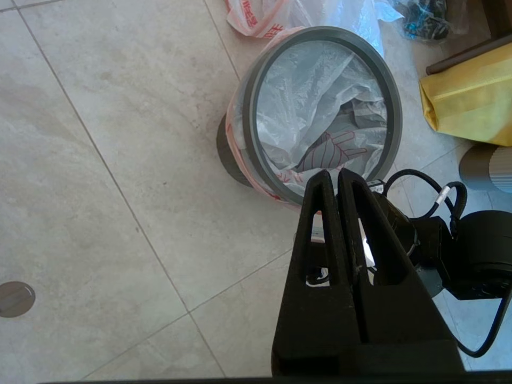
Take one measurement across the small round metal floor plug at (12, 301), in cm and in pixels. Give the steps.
Real span ≈ 6.0 cm
Opposite edges: (12, 281), (12, 317)
Span in the image = 317 − 281 = 36 px
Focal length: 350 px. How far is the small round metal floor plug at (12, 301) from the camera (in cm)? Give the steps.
Depth = focal length × real span ÷ span in the image = 350 × 6.0 ÷ 36 = 58.3 cm
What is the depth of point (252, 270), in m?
0.755
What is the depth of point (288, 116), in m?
0.513
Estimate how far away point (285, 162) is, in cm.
52.6
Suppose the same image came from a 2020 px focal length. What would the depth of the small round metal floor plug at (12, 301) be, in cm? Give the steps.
Depth = focal length × real span ÷ span in the image = 2020 × 6.0 ÷ 36 = 336.7 cm
